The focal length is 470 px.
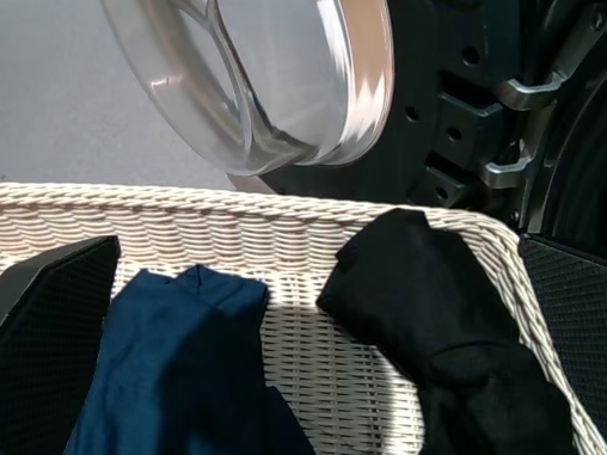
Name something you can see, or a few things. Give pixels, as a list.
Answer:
- glass porthole door [246,38]

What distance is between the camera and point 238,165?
1.251ft

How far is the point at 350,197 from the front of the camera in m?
0.423

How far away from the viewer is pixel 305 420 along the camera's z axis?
31.5 centimetres

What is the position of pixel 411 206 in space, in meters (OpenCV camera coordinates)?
(0.083, -0.017, 0.365)

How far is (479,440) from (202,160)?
77.7cm

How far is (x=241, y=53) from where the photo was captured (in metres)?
0.306

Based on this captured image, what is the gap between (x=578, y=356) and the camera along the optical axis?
88 millimetres

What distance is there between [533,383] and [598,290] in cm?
18.5

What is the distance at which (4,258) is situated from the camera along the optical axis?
0.359 m

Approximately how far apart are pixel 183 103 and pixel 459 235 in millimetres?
260

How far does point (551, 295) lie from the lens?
0.094m

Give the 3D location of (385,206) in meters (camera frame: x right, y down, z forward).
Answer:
(0.057, -0.015, 0.329)

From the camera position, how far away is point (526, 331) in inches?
12.35
